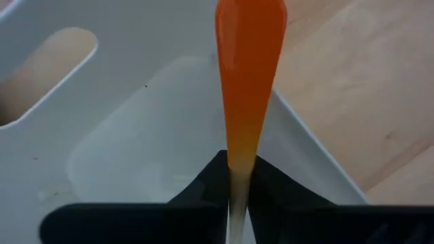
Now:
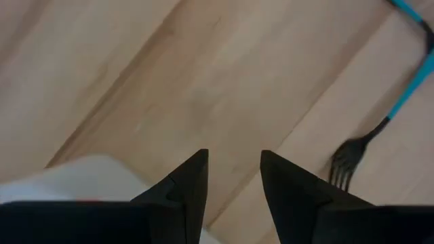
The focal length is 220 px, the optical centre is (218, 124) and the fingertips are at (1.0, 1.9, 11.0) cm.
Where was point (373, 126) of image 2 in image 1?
out of view
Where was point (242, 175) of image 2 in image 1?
[399, 149]
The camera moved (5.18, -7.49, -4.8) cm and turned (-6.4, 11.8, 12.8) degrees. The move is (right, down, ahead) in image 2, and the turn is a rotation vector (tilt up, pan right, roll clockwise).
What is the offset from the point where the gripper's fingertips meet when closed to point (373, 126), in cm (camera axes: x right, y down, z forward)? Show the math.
Same point in image 1: out of view, so can't triangulate
Estimated depth ≈ 20.3 cm
Right of the camera ≈ 14.5 cm
Down from the camera ≈ 0.2 cm
Offset = (right, down, depth) − fingertips = (14.5, 0.2, 20.3) − (1.0, 1.9, 11.0) = (13.5, -1.7, 9.3) cm
Would the fingertips close on that exact spot? no
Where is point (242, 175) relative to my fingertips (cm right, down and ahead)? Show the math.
Same point in image 1: (399, 149)
Lens distortion: small
Corrected for the turn = (399, 149) rotated by (6.4, -11.8, -12.8) degrees = (332, 92)
Parallax in x = 332 − 242 = 90 px
Pixels from centre = 332 − 218 = 114 px
Depth = (focal length × move right − pixels from centre × move ahead) / parallax = (220 × 5.18 − 114 × (-4.8)) / 90 = (1139.6 − (-547.2)) / 90 = 1686.8 / 90 = 18.7 cm
Right of the camera = (x − centre x) × depth / focal length = (242 − 218) × 18.7 / 220 = 2.0 cm
Down from the camera = (y − centre y) × depth / focal length = (175 − 124) × 18.7 / 220 = 4.3 cm
Offset = (right, down, depth) − fingertips = (2.0, 4.3, 18.7) − (1.0, 1.9, 11.0) = (1.0, 2.4, 7.7) cm
Would the fingertips close on that exact spot? no
